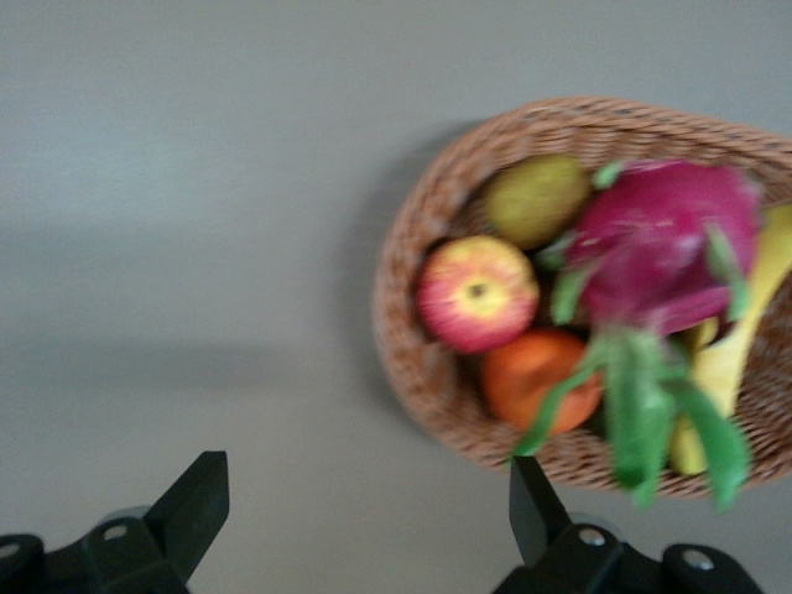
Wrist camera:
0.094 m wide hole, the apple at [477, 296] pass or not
Yes
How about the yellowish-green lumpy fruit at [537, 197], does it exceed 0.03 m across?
Yes
